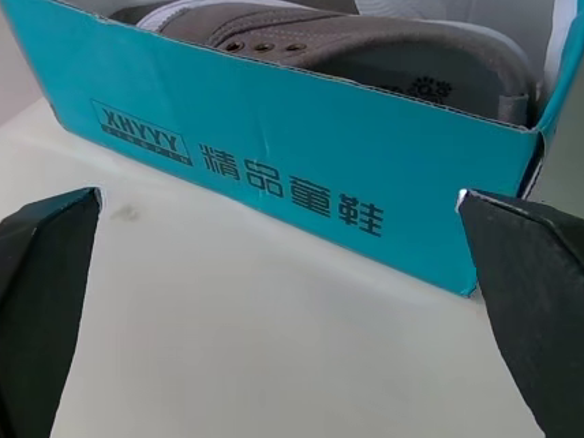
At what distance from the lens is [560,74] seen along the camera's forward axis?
0.164m

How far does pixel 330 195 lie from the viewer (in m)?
0.207

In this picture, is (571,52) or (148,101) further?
(148,101)

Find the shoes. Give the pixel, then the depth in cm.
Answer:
(345,37), 19.8 cm

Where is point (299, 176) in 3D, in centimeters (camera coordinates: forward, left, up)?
(20.8, -0.3, 1.7)

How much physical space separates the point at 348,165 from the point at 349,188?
0.040ft

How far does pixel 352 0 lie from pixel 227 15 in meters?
0.057

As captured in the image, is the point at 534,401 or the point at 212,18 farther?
the point at 212,18

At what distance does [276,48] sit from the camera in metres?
0.203

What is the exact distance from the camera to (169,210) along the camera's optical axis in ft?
0.823

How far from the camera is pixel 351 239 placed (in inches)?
8.80

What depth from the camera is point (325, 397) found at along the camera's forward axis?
194 millimetres

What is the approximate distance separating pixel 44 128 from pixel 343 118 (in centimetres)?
20.0

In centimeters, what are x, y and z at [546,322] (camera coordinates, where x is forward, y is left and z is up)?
(8.0, -3.6, -1.4)

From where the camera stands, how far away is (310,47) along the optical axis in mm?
199

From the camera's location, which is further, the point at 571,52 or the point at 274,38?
the point at 274,38

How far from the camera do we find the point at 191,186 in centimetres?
25.8
